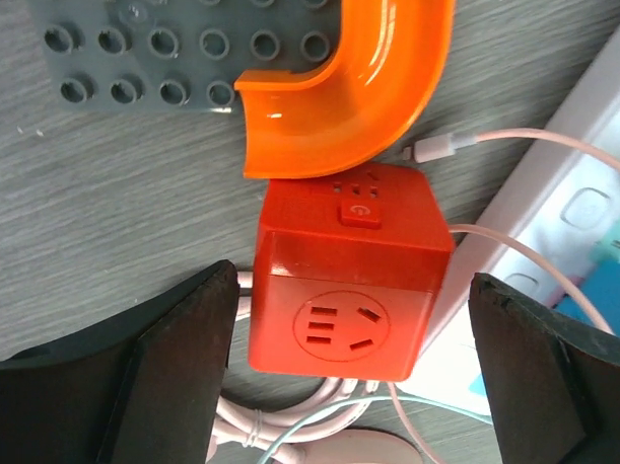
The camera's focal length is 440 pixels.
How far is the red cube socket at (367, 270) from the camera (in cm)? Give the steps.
Physical size ≈ 5.4 cm
Endpoints: (255, 263), (442, 276)
Size in pixels = √((442 - 255)² + (276 - 263)²) = 187 px
Distance = focal length · physical size / size in pixels = 440 · 5.4 / 187 = 12.7 cm
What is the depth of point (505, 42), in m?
0.15
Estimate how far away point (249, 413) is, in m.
0.24
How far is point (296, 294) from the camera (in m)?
0.13
